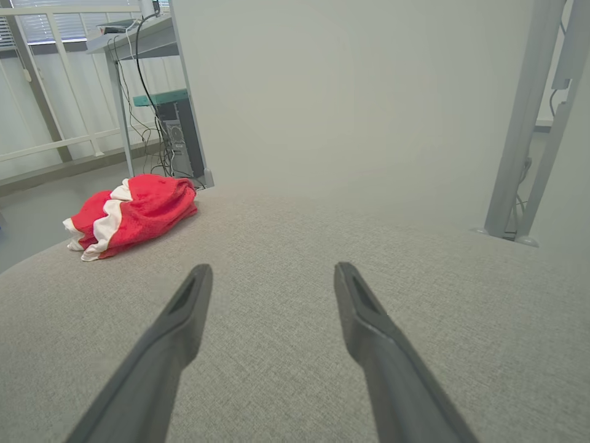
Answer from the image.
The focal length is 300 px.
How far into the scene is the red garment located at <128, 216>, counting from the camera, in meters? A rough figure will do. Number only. 0.39
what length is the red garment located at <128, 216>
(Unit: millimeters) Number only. 171
